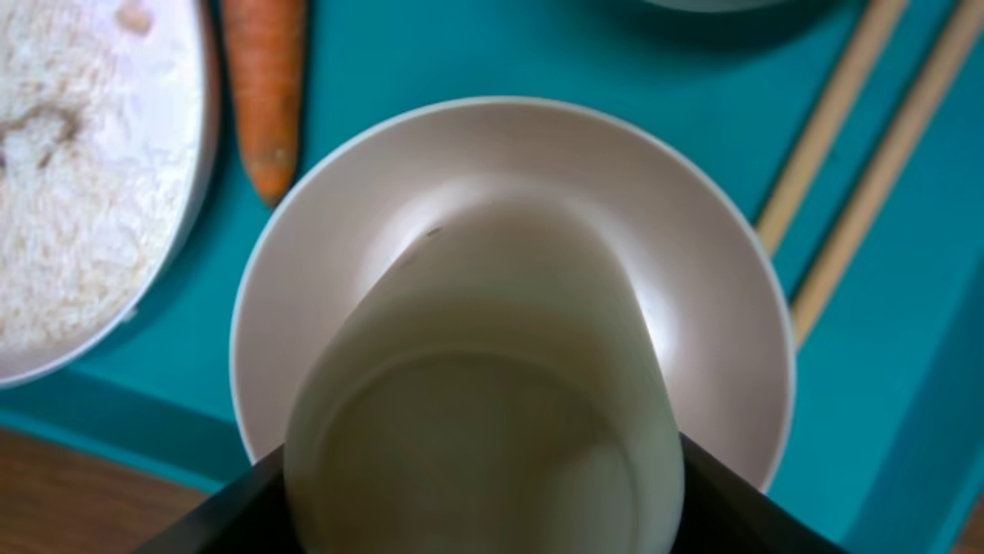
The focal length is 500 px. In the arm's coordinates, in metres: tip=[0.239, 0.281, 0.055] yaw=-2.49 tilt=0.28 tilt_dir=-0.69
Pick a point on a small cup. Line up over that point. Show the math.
Small cup: pixel (485, 416)
Going straight down, the gripper lands at: (500, 357)
Gap right in the image ≈ 0.001 m
Gap up in the image ≈ 0.023 m (as if seen from straight overhead; perspective puts the point's pixel below the landing spot)
Image right, in the arm's axes = (cos(yaw), sin(yaw)) = (cos(-2.49), sin(-2.49)) = (-0.795, -0.606)
Image up, in the arm's axes = (-sin(yaw), cos(yaw)) = (0.606, -0.795)
Move = gap right × image right + gap up × image up = 0.001 × (-0.795, -0.606) + 0.023 × (0.606, -0.795) = (0.013, -0.019) m
Goal = tip + move = (0.239, 0.281) + (0.013, -0.019) = (0.252, 0.262) m
Distance to move = √(0.013² + (-0.019)²) = 0.023 m
Lined up to begin with (within 0.02 m)? 0.023 ≥ 0.02, so no
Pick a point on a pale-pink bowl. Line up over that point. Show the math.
Pale-pink bowl: pixel (508, 139)
Going straight down, the gripper lands at: (500, 357)
Gap right in the image ≈ 0.002 m
Gap up in the image ≈ 0.062 m
Image right, in the arm's axes = (cos(yaw), sin(yaw)) = (cos(-2.49), sin(-2.49)) = (-0.795, -0.606)
Image up, in the arm's axes = (-sin(yaw), cos(yaw)) = (0.606, -0.795)
Move = gap right × image right + gap up × image up = 0.002 × (-0.795, -0.606) + 0.062 × (0.606, -0.795) = (0.036, -0.051) m
Goal = tip + move = (0.239, 0.281) + (0.036, -0.051) = (0.275, 0.230) m
Distance to move = √(0.036² + (-0.051)²) = 0.062 m
Lined up to begin with (within 0.02 m)? 0.062 ≥ 0.02, so no
